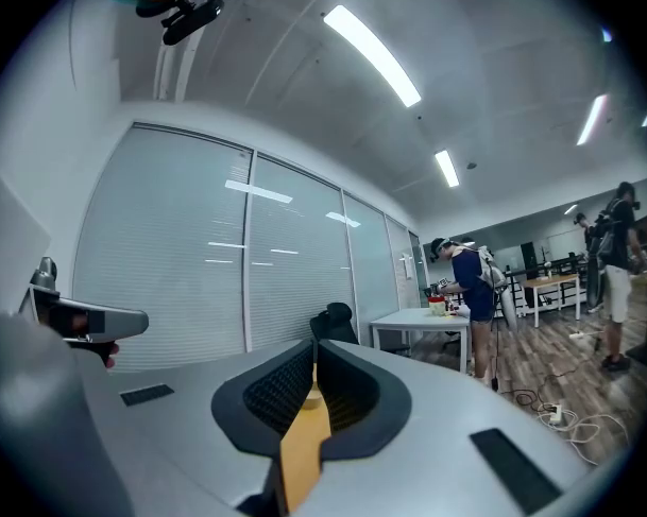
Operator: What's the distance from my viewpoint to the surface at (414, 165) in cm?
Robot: approximately 268 centimeters
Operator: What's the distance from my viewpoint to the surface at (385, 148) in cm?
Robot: approximately 231 centimeters
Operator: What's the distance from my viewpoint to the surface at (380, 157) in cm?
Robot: approximately 252 centimeters
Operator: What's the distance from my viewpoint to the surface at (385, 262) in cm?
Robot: approximately 210 centimeters
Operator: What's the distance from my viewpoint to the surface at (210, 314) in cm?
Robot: approximately 77 centimeters
